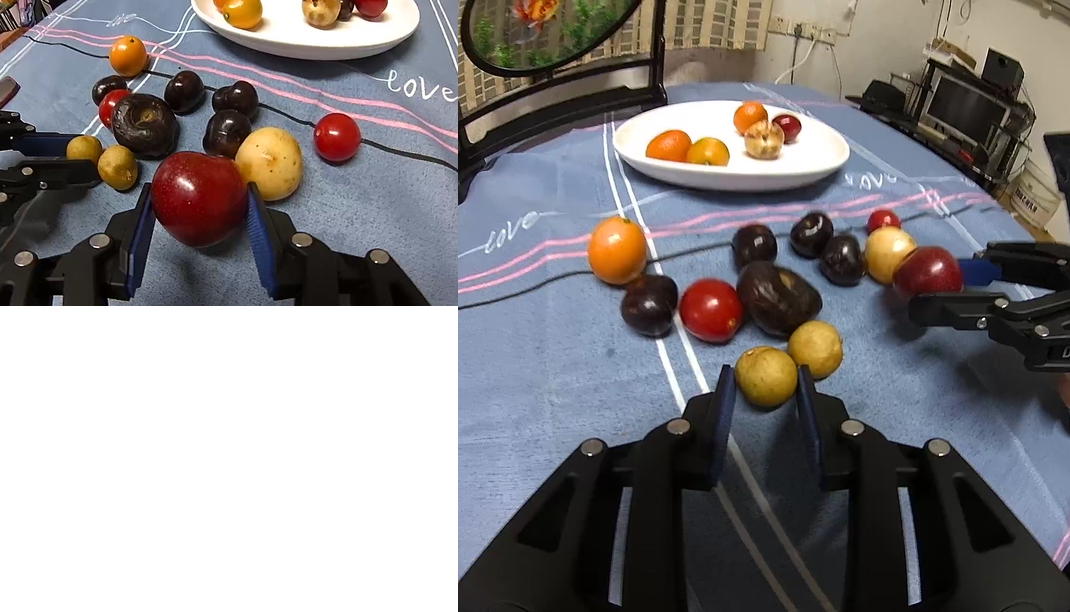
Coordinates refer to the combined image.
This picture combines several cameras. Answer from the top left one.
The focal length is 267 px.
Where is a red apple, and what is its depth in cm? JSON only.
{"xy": [199, 197], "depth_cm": 9.5}
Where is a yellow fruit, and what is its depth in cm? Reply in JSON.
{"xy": [269, 163], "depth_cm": 12.1}
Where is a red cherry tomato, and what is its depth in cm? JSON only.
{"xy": [336, 137], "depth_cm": 13.5}
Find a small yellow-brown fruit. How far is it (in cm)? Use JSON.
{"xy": [118, 167], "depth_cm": 15.7}
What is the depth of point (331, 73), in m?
0.196
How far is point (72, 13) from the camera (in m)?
0.437
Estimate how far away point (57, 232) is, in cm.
15.1
